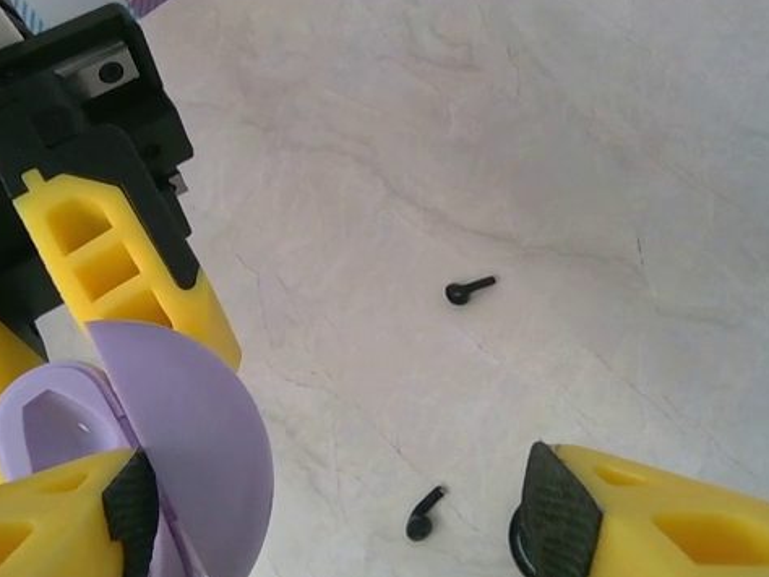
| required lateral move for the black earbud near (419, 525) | right |
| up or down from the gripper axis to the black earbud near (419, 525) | down |
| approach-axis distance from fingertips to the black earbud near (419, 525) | 17.7 centimeters |
